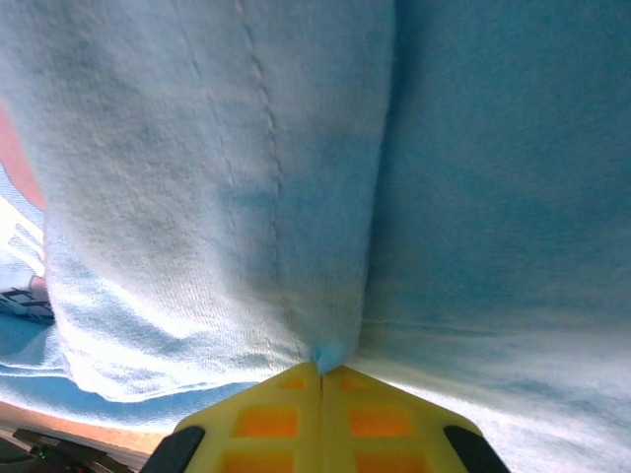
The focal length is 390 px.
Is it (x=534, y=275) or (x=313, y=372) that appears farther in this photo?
(x=313, y=372)

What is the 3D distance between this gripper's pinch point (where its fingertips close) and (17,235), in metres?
0.10

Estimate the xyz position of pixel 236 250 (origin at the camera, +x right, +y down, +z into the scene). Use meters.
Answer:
(-0.014, 0.002, 0.067)

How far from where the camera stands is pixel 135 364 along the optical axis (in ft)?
0.32

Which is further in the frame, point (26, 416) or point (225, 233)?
point (26, 416)

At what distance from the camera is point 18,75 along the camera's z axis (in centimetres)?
5.2

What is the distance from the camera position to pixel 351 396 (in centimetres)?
7.3

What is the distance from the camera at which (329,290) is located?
6.8 cm

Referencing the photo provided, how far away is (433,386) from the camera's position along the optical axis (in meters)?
0.09

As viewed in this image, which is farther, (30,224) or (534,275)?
(30,224)

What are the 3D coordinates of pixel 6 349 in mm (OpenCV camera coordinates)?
(-117, 41, 144)

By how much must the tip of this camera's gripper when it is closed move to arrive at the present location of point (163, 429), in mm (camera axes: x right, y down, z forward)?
(-58, 35, 49)

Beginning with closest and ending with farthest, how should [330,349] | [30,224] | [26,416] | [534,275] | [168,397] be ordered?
[534,275] → [330,349] → [30,224] → [168,397] → [26,416]

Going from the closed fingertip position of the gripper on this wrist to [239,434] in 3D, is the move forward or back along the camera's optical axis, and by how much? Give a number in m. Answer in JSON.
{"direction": "back", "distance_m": 0.029}

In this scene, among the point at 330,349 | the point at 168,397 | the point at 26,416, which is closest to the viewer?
the point at 330,349

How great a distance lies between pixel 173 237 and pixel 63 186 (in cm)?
1.9

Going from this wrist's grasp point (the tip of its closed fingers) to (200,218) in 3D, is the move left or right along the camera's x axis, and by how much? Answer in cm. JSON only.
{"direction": "left", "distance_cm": 2.1}

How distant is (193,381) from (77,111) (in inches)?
2.92

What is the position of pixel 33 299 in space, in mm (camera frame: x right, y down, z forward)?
(-103, 21, 139)

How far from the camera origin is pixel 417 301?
0.07 meters

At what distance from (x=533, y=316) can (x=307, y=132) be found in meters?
0.05

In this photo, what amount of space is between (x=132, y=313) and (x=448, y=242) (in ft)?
0.23

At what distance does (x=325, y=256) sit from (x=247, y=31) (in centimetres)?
3.4

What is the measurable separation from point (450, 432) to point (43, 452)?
0.54 meters

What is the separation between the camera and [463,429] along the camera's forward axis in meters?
0.06

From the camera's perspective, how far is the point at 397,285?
0.07m

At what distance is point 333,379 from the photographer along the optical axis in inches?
3.11
